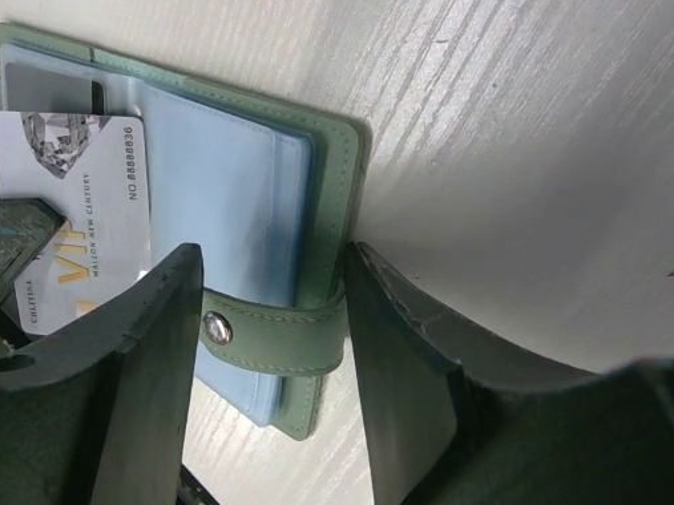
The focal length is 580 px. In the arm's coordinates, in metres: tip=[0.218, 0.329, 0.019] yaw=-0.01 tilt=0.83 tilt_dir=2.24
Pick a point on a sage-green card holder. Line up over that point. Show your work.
Sage-green card holder: pixel (283, 342)
Going straight down, the gripper lands at: (284, 246)
Gap right in the image ≈ 0.005 m
Gap up in the image ≈ -0.022 m
Image right, in the arm's axes = (cos(yaw), sin(yaw)) = (cos(-0.01), sin(-0.01)) = (1.000, -0.010)
Image up, in the arm's axes = (-sin(yaw), cos(yaw)) = (0.010, 1.000)
Move = gap right * image right + gap up * image up = 0.005 * (1.000, -0.010) + (-0.022) * (0.010, 1.000) = (0.005, -0.022) m
Target = tip + move = (0.218, 0.329) + (0.005, -0.022) = (0.223, 0.307) m
Distance to move = sqrt(0.005^2 + (-0.022)^2) = 0.023 m
Lined up already (within 0.02 m)? 0.023 >= 0.02, so no
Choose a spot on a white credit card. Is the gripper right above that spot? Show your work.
White credit card: pixel (68, 156)
Going straight down, the gripper lands at: (284, 246)
Gap right in the image ≈ -0.081 m
Gap up in the image ≈ 0.015 m
Image right, in the arm's axes = (cos(yaw), sin(yaw)) = (cos(-0.01), sin(-0.01)) = (1.000, -0.010)
Image up, in the arm's axes = (-sin(yaw), cos(yaw)) = (0.010, 1.000)
Move = gap right * image right + gap up * image up = -0.081 * (1.000, -0.010) + 0.015 * (0.010, 1.000) = (-0.081, 0.016) m
Target = tip + move = (0.218, 0.329) + (-0.081, 0.016) = (0.137, 0.345) m
Distance to move = sqrt((-0.081)^2 + 0.016^2) = 0.083 m
Lined up (within 0.02 m)? 0.083 >= 0.02, so no
